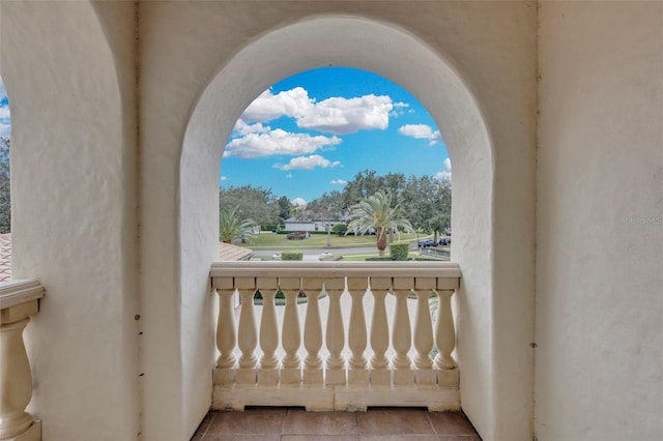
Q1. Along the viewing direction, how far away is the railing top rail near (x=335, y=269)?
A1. 2.513 meters, roughly.

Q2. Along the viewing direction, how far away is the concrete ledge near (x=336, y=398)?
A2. 2.487 meters, roughly.

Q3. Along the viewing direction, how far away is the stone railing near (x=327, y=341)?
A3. 2.541 meters, roughly.

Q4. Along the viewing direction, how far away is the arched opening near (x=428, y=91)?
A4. 2.503 meters, roughly.

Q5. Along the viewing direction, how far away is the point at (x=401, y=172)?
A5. 2.749 meters, roughly.

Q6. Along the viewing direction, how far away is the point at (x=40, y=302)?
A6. 2.075 meters, roughly.

